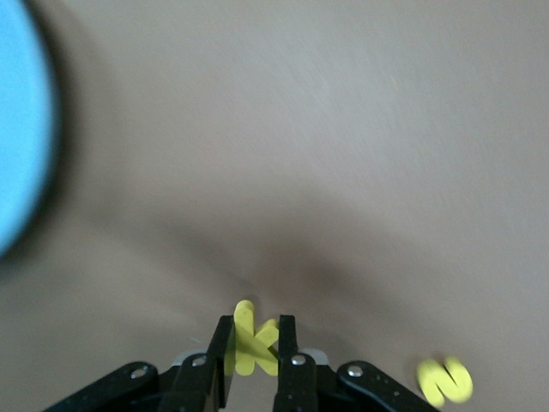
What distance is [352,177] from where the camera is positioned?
16.8 cm

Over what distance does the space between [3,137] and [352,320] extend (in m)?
0.207

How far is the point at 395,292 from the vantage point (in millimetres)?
173

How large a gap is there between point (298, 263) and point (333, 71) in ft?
0.324

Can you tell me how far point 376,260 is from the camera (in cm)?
17.2

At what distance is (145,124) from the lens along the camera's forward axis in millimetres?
174

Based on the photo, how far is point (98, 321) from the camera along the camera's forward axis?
0.623 feet

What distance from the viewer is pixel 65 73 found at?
0.173 metres

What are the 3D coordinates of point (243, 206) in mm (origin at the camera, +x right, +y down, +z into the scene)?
(-18, -2, 174)

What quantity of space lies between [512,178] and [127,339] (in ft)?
0.730

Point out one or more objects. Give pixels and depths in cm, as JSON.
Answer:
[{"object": "yellow letter", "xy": [443, 380], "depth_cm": 16.9}, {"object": "blue plate", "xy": [22, 129], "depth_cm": 16.9}]

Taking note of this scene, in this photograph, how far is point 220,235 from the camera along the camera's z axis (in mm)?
178

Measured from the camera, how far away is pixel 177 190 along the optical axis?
0.177 metres

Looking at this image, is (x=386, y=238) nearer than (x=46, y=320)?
Yes

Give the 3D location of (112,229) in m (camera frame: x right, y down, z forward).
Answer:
(-0.090, 0.011, 0.182)

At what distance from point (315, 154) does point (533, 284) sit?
5.04 inches

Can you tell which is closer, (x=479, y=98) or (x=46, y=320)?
(x=479, y=98)
